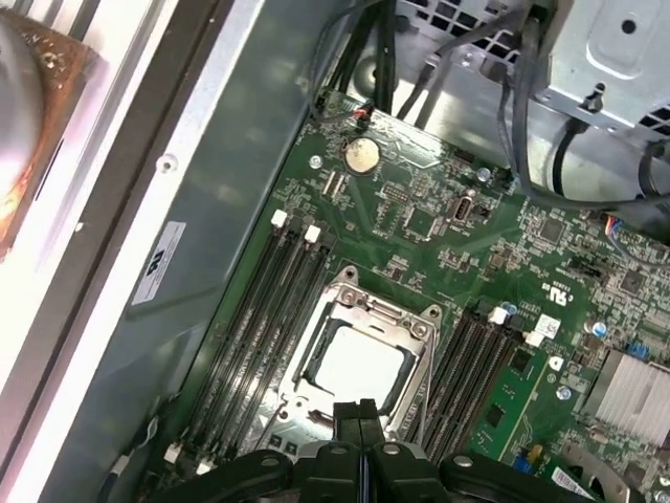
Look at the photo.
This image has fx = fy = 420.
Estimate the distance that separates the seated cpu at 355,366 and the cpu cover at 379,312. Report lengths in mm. ~34 millimeters
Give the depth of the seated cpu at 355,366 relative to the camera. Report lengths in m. ~0.241 meters
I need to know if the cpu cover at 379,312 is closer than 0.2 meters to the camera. No
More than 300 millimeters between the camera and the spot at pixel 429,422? No
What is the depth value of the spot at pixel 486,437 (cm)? ~23.1 centimeters
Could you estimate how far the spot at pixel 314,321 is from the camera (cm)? ~24.6 centimeters
